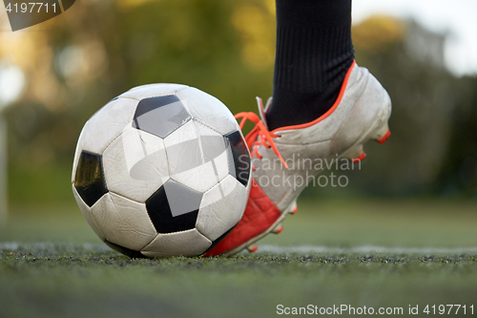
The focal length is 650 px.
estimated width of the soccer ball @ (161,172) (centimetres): 21
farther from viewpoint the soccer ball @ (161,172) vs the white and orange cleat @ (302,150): white and orange cleat
